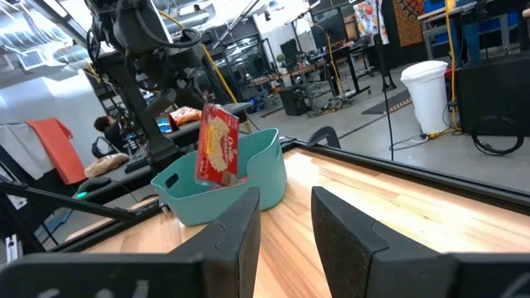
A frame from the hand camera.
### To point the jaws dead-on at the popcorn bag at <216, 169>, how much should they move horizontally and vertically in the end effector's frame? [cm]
10.0 to the left; 15.9 down

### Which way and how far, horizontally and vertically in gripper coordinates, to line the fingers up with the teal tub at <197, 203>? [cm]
13.2 to the left; 21.0 down

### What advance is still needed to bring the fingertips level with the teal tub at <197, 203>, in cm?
33.3

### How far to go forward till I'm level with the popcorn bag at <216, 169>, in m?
0.371

